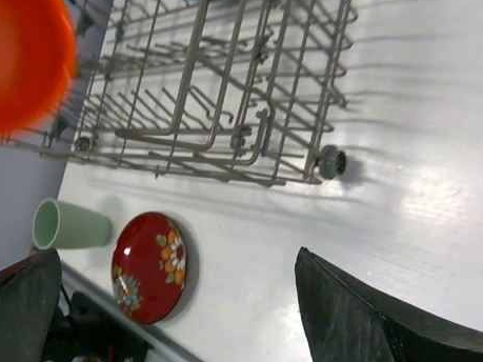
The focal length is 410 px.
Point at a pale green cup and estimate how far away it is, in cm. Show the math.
Pixel: (61, 224)
Opposite edges: (33, 223), (111, 223)
Size in the image = 111 - 33 = 78 px
Actual size ≈ 12.2 cm
Depth = focal length × actual size / size in the image = 410 × 12.2 / 78 = 64.1 cm
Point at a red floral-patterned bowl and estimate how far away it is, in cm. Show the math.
Pixel: (151, 253)
Opposite edges: (146, 323), (151, 213)
Size in the image = √((151 - 146)² + (323 - 213)²) = 110 px
Actual size ≈ 15.6 cm
Depth = focal length × actual size / size in the image = 410 × 15.6 / 110 = 58.1 cm
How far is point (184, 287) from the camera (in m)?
0.56
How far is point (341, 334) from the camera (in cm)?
10.3
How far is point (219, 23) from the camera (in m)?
0.56
